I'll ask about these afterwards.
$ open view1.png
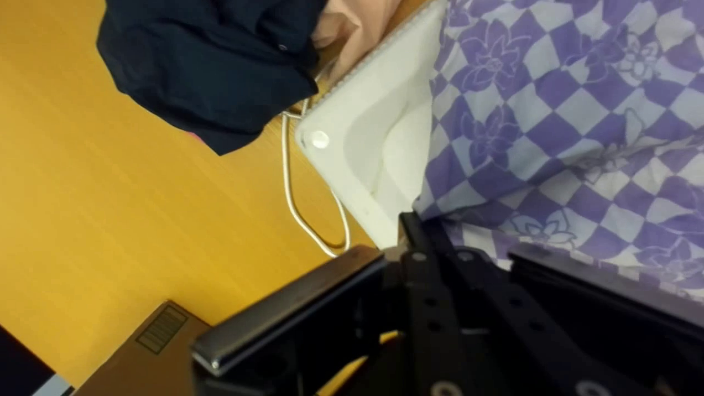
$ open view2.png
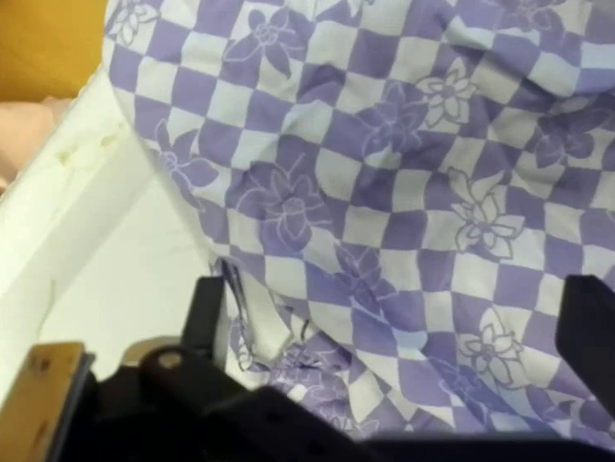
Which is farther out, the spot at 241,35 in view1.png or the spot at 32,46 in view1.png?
the spot at 32,46 in view1.png

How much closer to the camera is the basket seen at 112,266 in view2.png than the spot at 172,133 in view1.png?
25.3 centimeters

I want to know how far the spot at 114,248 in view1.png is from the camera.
61.7 centimeters

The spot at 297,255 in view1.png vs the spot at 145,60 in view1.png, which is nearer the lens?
the spot at 145,60 in view1.png

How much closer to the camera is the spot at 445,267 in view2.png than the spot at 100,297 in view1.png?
44.2 centimeters

